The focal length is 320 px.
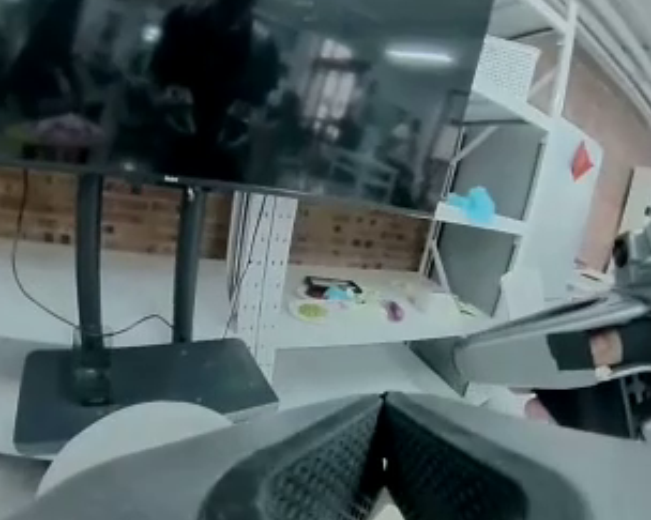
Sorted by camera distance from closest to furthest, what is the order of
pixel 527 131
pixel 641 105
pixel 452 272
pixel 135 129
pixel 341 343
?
pixel 135 129, pixel 341 343, pixel 527 131, pixel 452 272, pixel 641 105

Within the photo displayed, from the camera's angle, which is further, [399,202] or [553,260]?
[553,260]

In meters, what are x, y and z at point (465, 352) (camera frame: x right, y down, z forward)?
(0.071, 0.049, 0.155)

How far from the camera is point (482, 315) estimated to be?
1.28 m

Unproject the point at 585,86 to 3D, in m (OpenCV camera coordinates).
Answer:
(2.081, -1.430, 1.906)

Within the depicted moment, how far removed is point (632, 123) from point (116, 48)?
4.16 meters

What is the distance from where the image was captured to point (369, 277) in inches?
59.79

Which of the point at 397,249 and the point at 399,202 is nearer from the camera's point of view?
the point at 399,202

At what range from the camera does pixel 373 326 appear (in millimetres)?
1049

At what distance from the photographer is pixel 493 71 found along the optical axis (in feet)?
3.10

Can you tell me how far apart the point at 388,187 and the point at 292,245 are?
0.91m

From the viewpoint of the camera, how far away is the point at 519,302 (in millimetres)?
984

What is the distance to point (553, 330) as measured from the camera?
0.388 feet

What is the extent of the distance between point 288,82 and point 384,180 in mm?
289

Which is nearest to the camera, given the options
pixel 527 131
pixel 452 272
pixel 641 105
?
pixel 527 131

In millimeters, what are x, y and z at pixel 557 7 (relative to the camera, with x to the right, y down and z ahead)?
(1458, -1672, 1420)

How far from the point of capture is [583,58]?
181.3 centimetres

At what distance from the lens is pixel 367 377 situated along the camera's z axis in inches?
57.16

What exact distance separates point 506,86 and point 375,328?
97.7cm

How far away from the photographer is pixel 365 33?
537 mm

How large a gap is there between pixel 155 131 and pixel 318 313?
71.7 centimetres

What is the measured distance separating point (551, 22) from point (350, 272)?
1.39 m

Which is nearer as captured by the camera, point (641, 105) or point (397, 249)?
point (397, 249)
